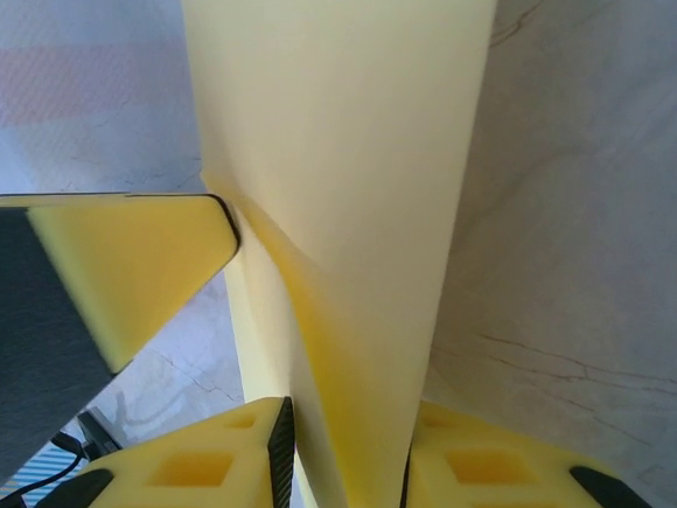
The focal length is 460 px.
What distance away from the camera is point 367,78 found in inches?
2.80

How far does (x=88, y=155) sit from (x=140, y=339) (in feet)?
0.45

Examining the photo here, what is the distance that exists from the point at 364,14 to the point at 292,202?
3.7cm

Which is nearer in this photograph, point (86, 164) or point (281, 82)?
point (281, 82)

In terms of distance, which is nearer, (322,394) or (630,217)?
(630,217)

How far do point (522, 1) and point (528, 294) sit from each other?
0.143 feet

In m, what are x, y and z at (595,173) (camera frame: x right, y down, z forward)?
(0.035, -0.011, 0.062)

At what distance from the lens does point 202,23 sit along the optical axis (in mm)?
106

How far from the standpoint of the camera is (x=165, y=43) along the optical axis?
123 millimetres

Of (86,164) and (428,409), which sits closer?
(428,409)

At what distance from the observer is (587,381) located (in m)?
0.07

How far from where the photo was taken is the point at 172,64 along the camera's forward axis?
0.12m

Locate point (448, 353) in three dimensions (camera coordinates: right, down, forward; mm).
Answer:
(22, 20, 92)

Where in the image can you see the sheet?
[348, 140]

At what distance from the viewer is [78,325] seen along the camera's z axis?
0.279 ft

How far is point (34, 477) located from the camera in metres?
0.40

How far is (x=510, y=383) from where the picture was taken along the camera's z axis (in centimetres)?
8.4

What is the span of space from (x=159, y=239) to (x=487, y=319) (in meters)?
0.07
